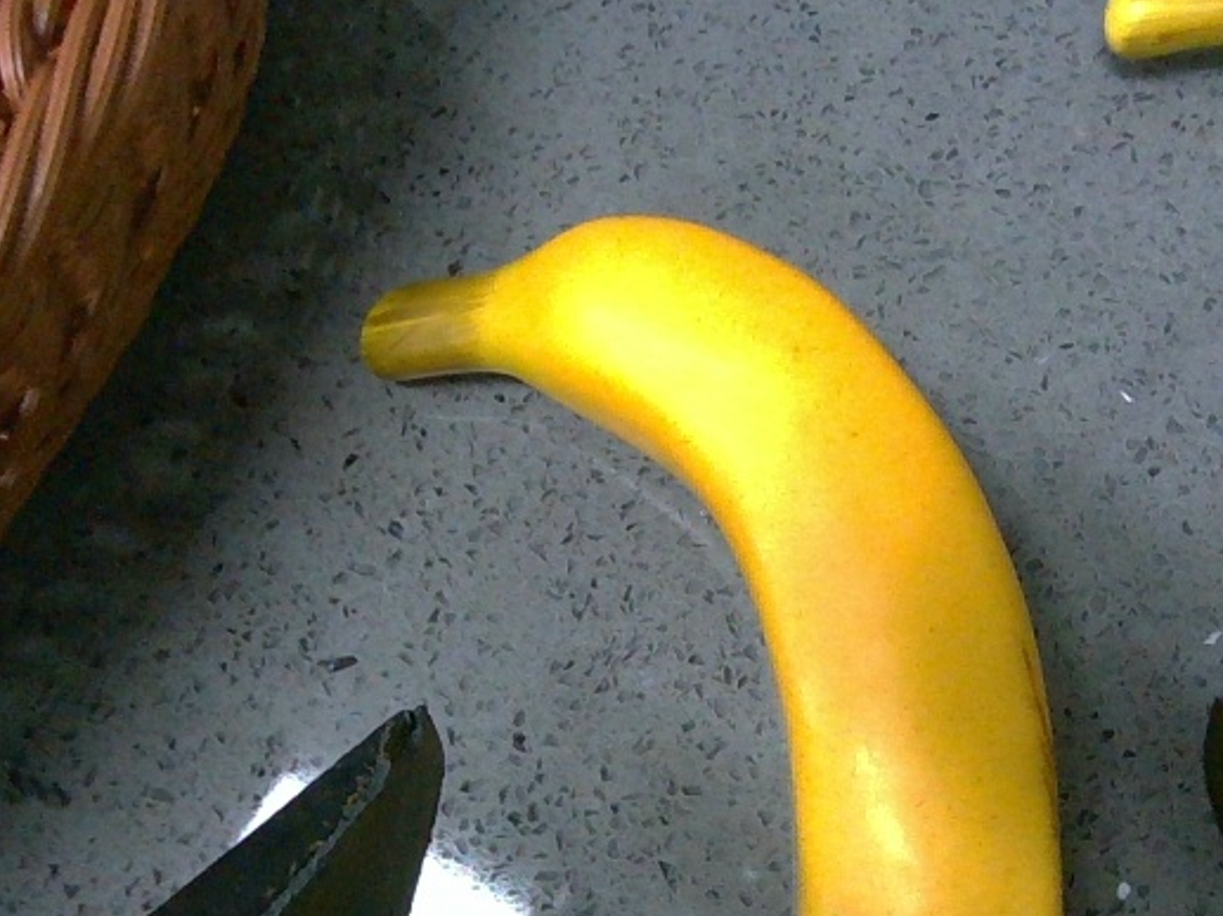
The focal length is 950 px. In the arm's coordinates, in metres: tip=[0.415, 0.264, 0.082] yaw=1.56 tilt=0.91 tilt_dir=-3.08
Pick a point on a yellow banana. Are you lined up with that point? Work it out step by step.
Yellow banana: at (869, 626)
Where the gripper would land, going straight down: (791, 754)
Offset right in the image ≈ 0.010 m
Offset up in the image ≈ 0.015 m
Image right, in the arm's axes = (cos(yaw), sin(yaw)) = (cos(1.56), sin(1.56)) = (0.011, 1.000)
Image up, in the arm's axes = (-sin(yaw), cos(yaw)) = (-1.000, 0.011)
Move = offset right × image right + offset up × image up = 0.010 × (0.011, 1.000) + 0.015 × (-1.000, 0.011) = (-0.015, 0.010) m
Goal = tip + move = (0.415, 0.264) + (-0.015, 0.010) = (0.400, 0.274) m
Length of the move = √((-0.015)² + 0.010²) = 0.018 m
Lined up (within 0.02 m)? 0.018 < 0.02, so yes
